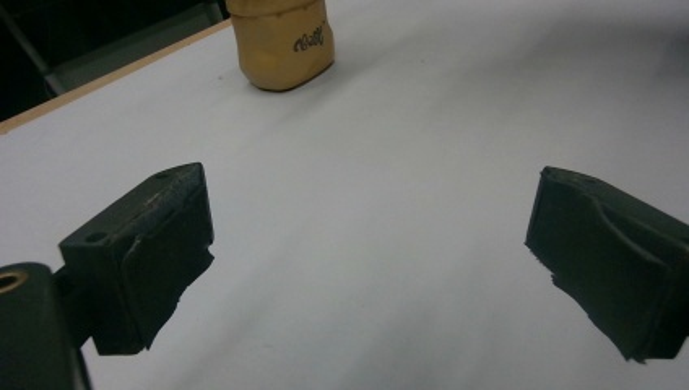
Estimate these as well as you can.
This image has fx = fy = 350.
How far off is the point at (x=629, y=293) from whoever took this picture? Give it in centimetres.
6.5 cm.
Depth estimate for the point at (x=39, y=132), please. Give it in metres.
0.315 m.
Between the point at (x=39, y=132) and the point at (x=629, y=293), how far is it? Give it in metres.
0.419 m.
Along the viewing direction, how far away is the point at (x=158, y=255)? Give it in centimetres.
7.4 cm.
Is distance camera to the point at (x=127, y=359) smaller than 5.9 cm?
Nope.
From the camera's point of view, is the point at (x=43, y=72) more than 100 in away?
Nope.
